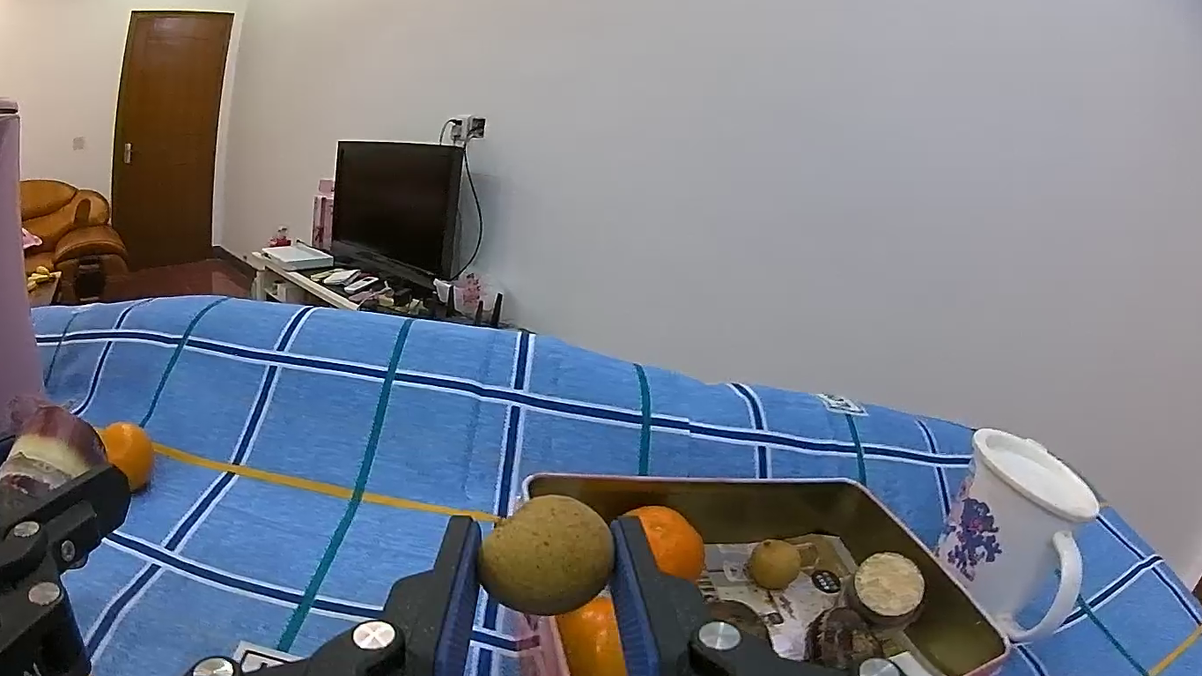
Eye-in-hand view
distance camera to the yellowish round fruit near (545, 559): 103 millimetres
the yellowish round fruit near (545, 559) est. width: 27 millimetres
